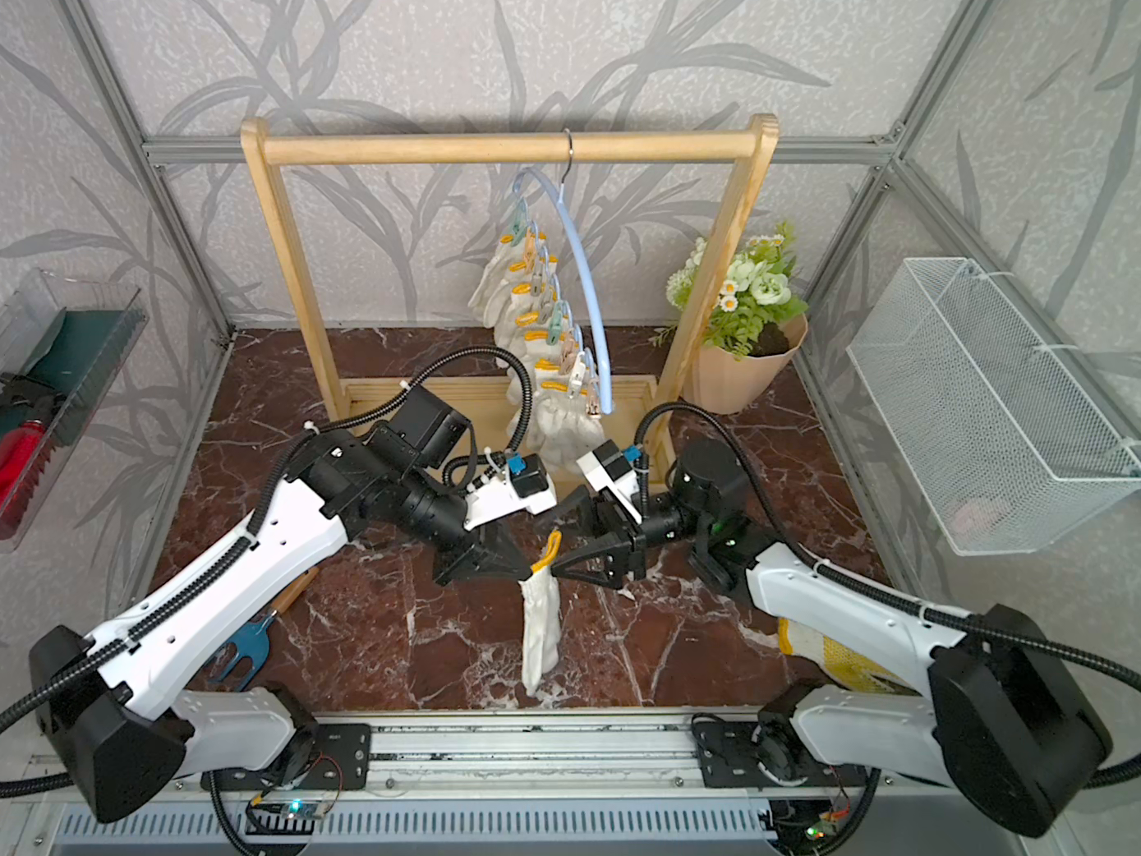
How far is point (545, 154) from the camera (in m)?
0.618
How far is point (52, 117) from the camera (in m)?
0.794
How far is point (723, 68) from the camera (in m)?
0.891
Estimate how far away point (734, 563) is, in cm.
61.0
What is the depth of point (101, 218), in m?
0.895
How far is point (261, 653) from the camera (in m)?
0.826
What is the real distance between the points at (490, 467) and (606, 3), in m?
0.665
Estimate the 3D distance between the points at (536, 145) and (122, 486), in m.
0.811
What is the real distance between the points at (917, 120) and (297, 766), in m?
1.210
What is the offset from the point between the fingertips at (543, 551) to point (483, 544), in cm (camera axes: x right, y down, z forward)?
-6.6, -3.6, -10.1
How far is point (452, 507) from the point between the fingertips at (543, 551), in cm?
14.0
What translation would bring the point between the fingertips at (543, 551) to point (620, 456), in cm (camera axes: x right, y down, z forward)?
7.5, -11.1, -4.6
